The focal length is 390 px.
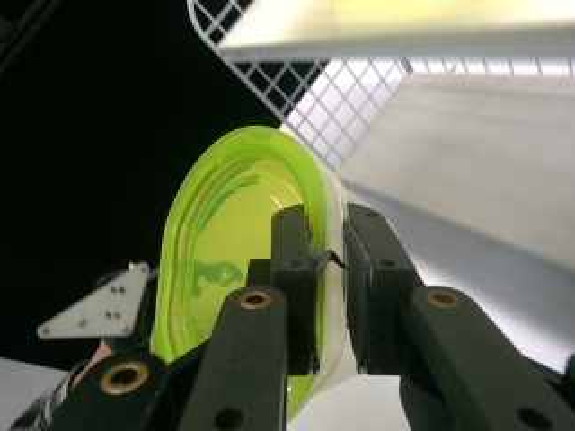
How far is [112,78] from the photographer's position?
1041 millimetres

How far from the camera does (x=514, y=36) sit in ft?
0.40

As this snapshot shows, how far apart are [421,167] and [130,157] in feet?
3.21

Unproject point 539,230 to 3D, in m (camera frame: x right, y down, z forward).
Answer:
(0.174, 0.011, 0.266)

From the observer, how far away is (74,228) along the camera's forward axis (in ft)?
3.77

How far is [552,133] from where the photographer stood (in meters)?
0.30

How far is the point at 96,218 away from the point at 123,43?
49.9 centimetres

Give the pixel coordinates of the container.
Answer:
(236, 270)

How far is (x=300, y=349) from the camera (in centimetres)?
8.0

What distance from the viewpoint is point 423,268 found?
32.8cm

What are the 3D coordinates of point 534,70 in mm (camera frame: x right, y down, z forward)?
(221, -129, 344)

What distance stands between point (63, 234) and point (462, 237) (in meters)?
1.15

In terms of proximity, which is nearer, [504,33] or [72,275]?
[504,33]

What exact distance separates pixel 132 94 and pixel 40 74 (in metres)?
0.22

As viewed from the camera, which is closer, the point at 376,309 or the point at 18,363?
the point at 376,309

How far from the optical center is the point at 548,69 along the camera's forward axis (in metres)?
0.33

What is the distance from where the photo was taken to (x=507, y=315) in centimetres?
26.7
